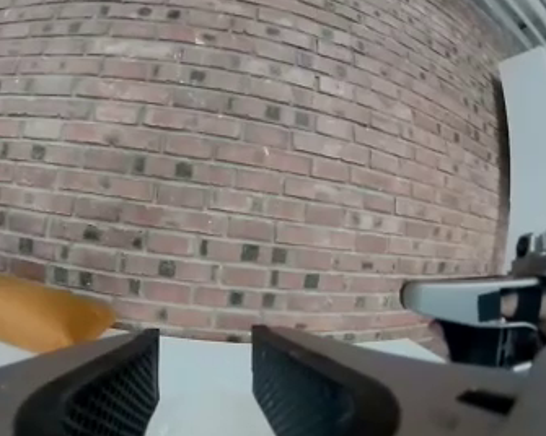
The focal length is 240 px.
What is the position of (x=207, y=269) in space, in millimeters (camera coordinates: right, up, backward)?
(-148, -122, -552)

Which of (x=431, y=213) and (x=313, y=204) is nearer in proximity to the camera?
(x=313, y=204)

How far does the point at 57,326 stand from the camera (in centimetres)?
27.2

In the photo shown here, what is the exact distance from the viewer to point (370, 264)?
0.718 meters

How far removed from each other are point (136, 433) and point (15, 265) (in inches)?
25.36

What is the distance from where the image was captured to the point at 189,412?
1.023ft

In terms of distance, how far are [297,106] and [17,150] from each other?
0.711 m

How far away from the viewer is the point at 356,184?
681 millimetres

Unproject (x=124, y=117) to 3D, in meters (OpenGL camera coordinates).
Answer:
(-0.323, 0.232, -0.459)

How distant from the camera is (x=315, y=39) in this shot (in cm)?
62.0

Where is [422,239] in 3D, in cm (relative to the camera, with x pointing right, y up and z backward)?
(49.4, -7.2, -79.3)

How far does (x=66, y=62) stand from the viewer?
1.282ft

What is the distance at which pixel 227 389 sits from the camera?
395 millimetres

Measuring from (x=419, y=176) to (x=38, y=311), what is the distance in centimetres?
102.5

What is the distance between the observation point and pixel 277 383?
0.247ft

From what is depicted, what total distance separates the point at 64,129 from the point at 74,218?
216mm

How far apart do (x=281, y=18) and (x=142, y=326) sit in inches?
35.14

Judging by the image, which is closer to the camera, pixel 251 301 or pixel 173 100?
pixel 173 100

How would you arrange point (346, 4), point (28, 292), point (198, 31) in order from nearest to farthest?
point (28, 292) → point (198, 31) → point (346, 4)

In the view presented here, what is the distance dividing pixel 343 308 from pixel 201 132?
60.3cm

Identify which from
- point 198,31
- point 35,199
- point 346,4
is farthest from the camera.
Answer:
point 346,4

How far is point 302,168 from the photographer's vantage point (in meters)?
0.620

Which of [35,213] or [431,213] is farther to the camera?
[431,213]
